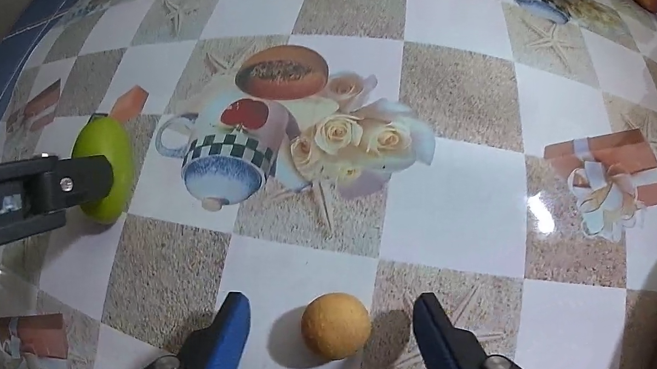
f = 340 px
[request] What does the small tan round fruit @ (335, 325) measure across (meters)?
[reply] roughly 0.025 meters
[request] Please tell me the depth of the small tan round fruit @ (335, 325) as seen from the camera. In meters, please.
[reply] roughly 0.110 meters
